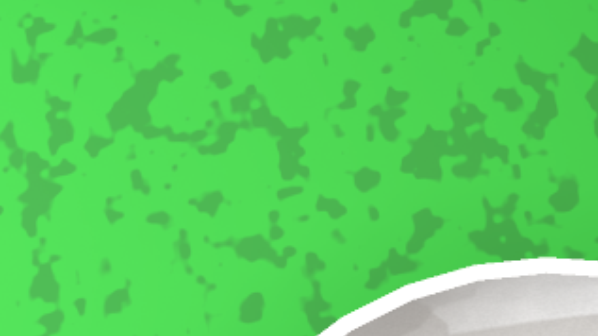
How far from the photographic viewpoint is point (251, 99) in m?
0.178

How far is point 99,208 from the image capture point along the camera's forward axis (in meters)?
0.178

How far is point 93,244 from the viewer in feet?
0.580

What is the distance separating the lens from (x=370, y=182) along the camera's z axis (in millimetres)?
171

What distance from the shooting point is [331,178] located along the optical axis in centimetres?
17.2

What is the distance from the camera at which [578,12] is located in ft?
0.563

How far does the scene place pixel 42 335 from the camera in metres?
0.174
